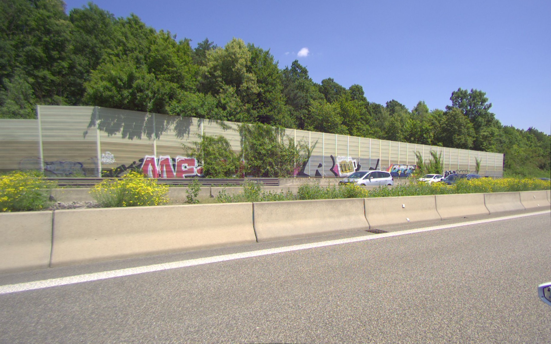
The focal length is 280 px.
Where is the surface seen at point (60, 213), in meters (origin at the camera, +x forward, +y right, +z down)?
(4.52, -3.47, 0.61)

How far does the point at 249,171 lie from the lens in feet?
92.5

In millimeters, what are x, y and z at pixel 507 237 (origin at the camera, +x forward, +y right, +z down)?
(6940, 5647, 1504)

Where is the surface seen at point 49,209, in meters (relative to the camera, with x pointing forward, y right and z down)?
(4.52, -3.65, 0.55)

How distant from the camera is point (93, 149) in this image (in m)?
21.9

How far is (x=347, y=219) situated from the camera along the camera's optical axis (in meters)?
7.60

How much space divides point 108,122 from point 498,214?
25.1m

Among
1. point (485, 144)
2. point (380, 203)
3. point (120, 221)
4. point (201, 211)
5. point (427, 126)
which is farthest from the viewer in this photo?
point (485, 144)

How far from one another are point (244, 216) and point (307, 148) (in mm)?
26036

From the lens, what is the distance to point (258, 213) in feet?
20.6

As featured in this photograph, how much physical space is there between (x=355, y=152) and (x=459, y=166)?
26797 millimetres

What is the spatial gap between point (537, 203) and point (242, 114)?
22935mm

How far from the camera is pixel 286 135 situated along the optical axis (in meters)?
30.1

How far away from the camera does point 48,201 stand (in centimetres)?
547

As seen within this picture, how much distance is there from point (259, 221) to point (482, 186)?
1199cm

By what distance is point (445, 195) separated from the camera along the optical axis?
10252 millimetres

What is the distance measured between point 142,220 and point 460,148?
57154mm

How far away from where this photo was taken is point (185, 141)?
25.0 meters

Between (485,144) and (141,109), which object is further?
(485,144)

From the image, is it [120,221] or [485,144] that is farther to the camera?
[485,144]

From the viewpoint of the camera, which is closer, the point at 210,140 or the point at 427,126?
the point at 210,140

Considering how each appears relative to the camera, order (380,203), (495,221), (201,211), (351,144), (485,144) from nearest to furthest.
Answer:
(201,211)
(380,203)
(495,221)
(351,144)
(485,144)

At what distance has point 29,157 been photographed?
838 inches
